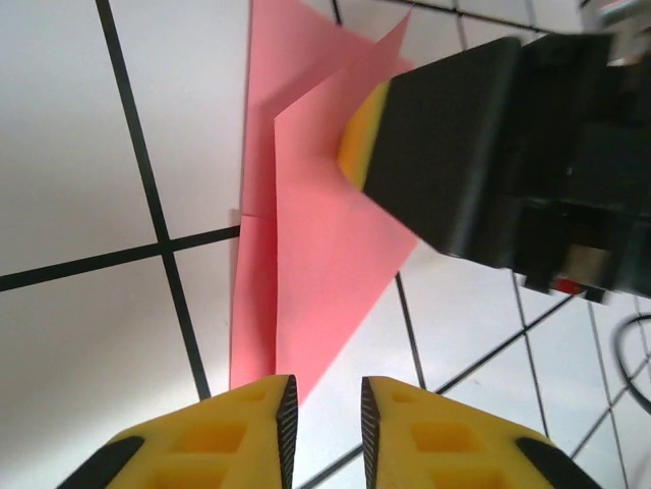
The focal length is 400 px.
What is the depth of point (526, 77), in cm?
10.7
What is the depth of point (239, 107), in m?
0.150
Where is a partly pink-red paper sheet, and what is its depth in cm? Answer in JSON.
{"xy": [321, 252], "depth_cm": 16.6}
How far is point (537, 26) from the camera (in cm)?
30.6
